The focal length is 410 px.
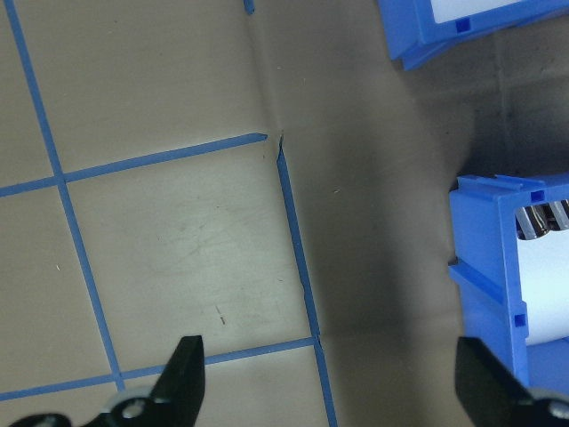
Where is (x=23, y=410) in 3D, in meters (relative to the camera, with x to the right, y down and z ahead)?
(-0.325, 0.241, 0.502)

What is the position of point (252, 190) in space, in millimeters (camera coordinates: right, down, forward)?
(-38, -25, 448)

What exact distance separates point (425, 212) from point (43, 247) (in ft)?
1.407

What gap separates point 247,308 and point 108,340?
0.555 feet

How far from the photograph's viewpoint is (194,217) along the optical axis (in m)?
0.455

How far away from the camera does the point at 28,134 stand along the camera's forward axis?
44.4cm

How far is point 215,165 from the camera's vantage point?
0.444 meters

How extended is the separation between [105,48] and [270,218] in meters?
0.247

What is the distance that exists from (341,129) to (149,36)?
220mm

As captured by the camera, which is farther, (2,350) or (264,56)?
(2,350)

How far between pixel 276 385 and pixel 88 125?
362 mm

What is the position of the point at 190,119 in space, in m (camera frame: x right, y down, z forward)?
(-0.104, -0.100, 0.437)

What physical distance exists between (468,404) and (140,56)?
1.401ft

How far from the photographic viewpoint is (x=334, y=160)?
1.444ft

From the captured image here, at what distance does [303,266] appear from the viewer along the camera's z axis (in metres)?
0.461

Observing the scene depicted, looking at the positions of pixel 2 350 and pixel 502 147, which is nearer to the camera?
pixel 502 147

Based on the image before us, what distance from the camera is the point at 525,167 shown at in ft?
1.431

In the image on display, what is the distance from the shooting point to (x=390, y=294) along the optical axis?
46.4 centimetres

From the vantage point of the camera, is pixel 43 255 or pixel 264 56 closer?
pixel 264 56

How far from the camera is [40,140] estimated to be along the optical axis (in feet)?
1.459

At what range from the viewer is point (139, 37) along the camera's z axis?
16.69 inches
